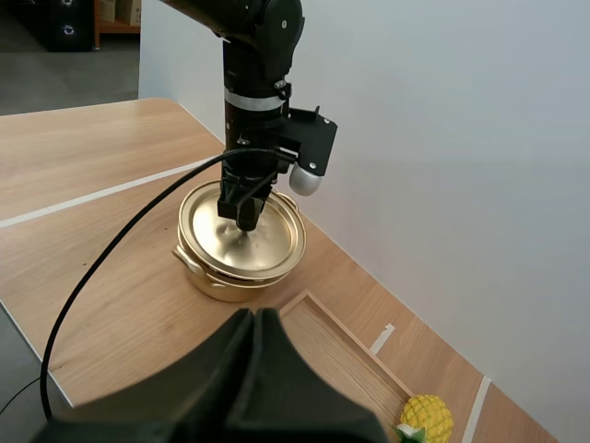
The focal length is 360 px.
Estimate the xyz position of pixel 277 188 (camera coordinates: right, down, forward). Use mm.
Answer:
(-40, -71, 699)

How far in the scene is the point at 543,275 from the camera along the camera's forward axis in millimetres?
459

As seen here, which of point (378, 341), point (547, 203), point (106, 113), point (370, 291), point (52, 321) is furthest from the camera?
point (106, 113)

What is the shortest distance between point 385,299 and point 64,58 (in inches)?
84.94

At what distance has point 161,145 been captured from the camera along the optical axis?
2.208 feet

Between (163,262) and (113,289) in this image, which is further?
(163,262)

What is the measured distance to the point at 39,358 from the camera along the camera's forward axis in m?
0.364

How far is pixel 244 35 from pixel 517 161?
35.3 centimetres

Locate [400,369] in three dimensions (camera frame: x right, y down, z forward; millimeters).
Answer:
(150, 209, 516)

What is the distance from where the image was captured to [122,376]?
0.380m

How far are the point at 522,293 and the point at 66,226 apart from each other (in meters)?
0.626

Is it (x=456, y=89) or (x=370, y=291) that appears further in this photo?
(x=370, y=291)

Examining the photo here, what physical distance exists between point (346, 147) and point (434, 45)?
0.618 ft

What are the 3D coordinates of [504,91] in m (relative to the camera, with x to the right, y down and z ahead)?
(0.243, -0.156, 0.414)

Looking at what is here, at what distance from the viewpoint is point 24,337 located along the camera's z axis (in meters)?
0.373

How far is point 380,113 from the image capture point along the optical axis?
0.516m

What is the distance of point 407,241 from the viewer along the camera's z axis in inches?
22.20

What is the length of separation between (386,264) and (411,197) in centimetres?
13.1

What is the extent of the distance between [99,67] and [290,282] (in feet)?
6.617

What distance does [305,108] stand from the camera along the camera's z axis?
0.592 m

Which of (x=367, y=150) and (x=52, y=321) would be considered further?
(x=367, y=150)

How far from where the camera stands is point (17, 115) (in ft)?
1.929

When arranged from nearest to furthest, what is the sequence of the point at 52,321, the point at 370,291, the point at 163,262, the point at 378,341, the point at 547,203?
the point at 52,321, the point at 547,203, the point at 163,262, the point at 378,341, the point at 370,291
